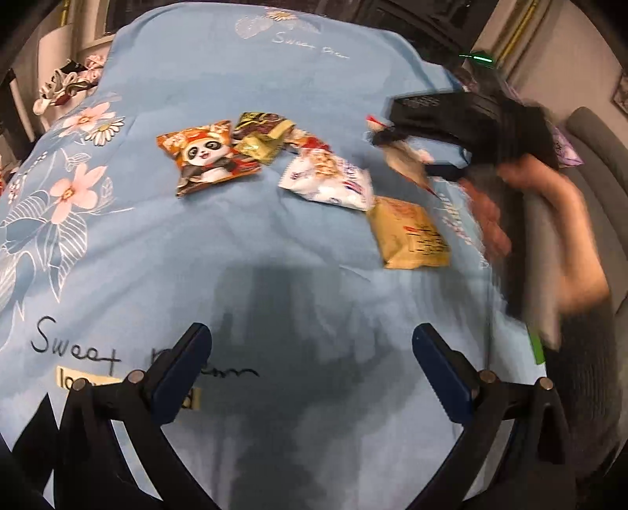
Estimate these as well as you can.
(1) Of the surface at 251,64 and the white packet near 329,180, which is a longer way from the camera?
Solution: surface at 251,64
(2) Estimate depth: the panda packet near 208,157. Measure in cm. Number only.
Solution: 16.8
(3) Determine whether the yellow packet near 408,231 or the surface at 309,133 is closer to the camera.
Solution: yellow packet near 408,231
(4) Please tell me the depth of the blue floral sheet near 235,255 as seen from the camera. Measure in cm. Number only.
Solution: 16.5
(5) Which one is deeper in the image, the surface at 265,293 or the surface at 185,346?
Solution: surface at 265,293
